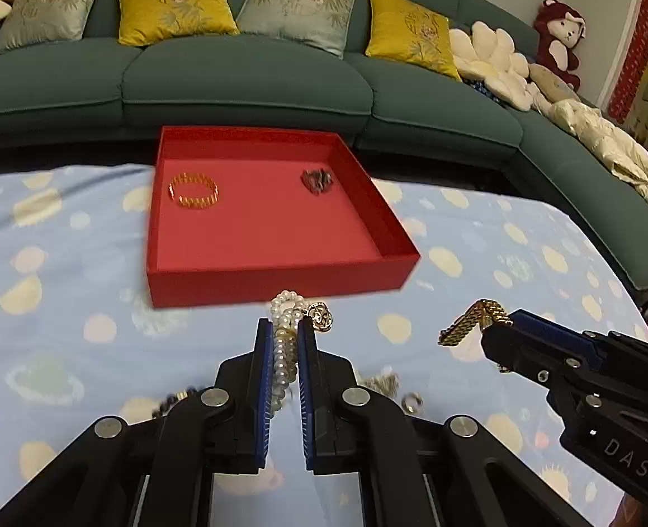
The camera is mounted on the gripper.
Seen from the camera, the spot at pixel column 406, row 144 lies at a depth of 105.0 centimeters.
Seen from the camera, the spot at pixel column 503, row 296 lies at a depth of 38.6 centimeters.
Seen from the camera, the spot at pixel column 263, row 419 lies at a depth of 7.5 centimeters.
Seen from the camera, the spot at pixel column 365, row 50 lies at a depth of 117.2 centimeters.
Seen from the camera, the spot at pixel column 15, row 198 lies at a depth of 27.8 centimeters.
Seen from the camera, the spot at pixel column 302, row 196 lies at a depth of 42.0 centimeters.
